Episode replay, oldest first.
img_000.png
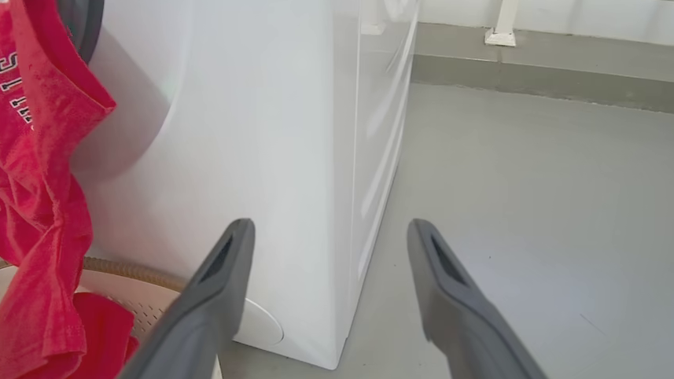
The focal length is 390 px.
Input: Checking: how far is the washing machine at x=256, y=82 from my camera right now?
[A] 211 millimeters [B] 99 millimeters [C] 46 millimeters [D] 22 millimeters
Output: A
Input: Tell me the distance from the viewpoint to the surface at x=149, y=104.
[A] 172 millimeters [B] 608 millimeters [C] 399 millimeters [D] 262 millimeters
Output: D
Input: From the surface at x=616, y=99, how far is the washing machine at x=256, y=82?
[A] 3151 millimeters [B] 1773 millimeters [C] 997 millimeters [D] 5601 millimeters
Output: C
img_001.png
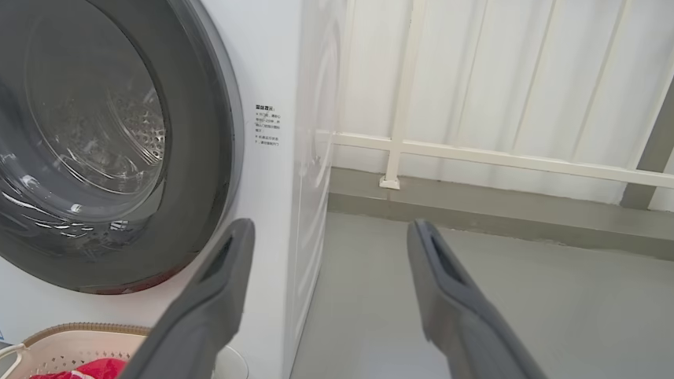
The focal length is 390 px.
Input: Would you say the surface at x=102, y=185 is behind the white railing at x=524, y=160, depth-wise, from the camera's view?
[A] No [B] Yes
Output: A
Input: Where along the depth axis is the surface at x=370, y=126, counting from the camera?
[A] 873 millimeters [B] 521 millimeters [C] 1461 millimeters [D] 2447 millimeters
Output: C
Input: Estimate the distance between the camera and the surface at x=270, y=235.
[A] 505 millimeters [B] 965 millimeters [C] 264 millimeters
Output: A
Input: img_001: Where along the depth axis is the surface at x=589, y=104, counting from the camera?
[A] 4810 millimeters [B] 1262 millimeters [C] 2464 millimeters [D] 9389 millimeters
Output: B
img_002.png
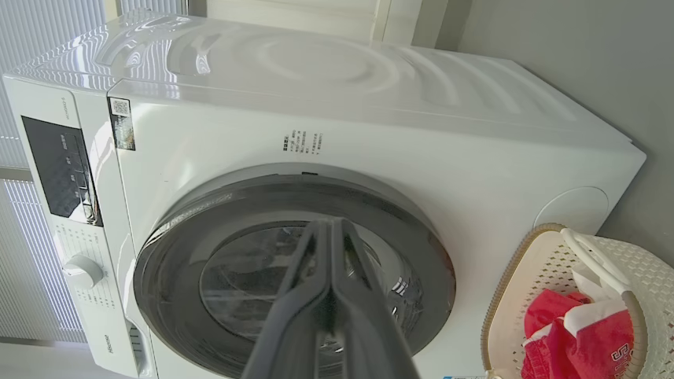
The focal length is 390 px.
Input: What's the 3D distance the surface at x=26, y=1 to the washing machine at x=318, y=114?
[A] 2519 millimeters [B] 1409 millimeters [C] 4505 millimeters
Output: B
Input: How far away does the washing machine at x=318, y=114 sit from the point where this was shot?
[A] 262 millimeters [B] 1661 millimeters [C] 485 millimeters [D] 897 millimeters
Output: C
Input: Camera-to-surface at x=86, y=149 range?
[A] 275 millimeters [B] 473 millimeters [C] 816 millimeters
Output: B
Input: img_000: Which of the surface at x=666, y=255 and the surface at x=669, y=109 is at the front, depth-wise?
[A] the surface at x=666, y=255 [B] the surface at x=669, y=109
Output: A
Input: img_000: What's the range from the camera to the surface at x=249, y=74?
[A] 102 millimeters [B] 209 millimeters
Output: B
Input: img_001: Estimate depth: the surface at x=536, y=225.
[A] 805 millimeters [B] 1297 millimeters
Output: B
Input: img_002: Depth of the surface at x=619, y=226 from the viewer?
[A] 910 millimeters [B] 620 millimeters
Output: B
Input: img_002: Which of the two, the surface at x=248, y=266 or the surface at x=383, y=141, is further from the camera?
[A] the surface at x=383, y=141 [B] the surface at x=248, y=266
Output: B
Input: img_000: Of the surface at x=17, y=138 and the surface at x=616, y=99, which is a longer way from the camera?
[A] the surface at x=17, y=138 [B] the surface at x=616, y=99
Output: B
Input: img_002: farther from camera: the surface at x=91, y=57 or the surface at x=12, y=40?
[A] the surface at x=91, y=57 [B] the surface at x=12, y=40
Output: B
